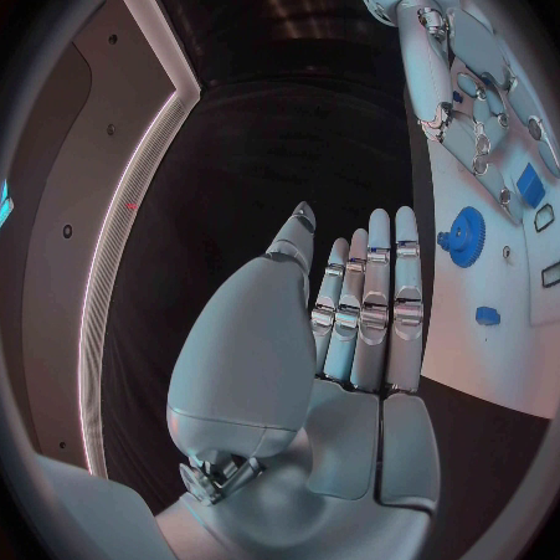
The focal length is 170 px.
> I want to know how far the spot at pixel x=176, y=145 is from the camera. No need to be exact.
1043 millimetres
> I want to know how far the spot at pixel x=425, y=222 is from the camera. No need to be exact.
226 millimetres
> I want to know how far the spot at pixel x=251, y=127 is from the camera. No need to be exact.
813 millimetres
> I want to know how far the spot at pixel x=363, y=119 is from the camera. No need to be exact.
628 millimetres
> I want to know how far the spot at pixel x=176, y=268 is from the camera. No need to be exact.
731 millimetres
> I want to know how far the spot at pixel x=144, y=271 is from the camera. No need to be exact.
815 millimetres
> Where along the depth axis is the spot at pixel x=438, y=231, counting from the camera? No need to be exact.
195 millimetres
